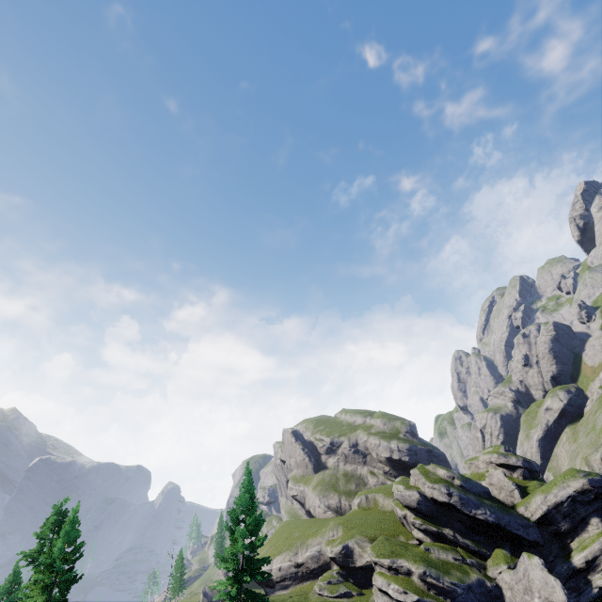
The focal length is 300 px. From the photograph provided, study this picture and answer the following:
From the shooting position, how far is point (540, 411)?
255 ft

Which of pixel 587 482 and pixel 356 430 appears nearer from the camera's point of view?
pixel 587 482

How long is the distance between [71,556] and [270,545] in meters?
38.4

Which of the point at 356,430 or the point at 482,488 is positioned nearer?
the point at 482,488

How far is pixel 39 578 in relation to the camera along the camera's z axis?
26109 mm

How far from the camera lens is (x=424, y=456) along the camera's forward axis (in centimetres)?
6806

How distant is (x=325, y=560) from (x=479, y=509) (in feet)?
82.9

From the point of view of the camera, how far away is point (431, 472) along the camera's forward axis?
158 ft

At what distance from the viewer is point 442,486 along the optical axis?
44438 mm

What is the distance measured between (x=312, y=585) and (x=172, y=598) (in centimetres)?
4026

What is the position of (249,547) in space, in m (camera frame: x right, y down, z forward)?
(-4.32, 20.83, 25.39)

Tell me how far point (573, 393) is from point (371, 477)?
54559mm

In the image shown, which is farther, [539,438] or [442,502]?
[539,438]

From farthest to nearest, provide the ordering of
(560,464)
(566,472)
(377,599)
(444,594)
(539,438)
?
(539,438) → (560,464) → (566,472) → (377,599) → (444,594)

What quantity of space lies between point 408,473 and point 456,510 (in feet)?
88.7

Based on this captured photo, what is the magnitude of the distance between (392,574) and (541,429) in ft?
188

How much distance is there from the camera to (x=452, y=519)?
143 feet

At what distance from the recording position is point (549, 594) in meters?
32.7

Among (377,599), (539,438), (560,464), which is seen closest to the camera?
(377,599)

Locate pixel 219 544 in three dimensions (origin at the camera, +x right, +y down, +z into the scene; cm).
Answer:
(-2026, 6054, 7494)

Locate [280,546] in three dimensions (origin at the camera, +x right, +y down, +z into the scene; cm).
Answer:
(-358, 4343, 5334)

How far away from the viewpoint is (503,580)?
121ft

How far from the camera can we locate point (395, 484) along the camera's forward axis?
48781 millimetres
